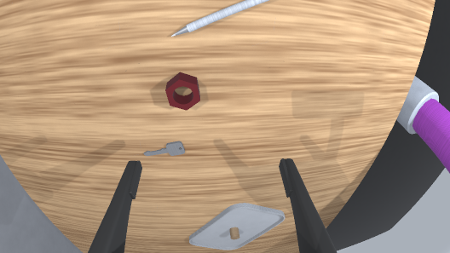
**Question:** Sideways, where's the tray at pixel <239, 220> compared to the fingertips (m)? No need to be exact.
**Answer:** right by 0.06 meters

**Question:** hey which is nearer the gripper tips, the pen at pixel <235, 8> or the cylinder at pixel <234, 233>?
**Answer:** the pen

**Question:** sideways move needed to align with the key at pixel <170, 149> (m)? No need to be exact.
**Answer:** left by 0.05 meters

**Question:** Is the robot's tool lined up with the nut at pixel <182, 99>, allowing 0.02 meters of error? Yes or no?
**Answer:** no

**Question:** Is the point at <101, 33> to the gripper's left or to its right?
**Answer:** left

**Question:** What advance is still needed to bring the fingertips level with the tray at pixel <239, 220> (m)? No need to be exact.
**Answer:** 0.10 meters

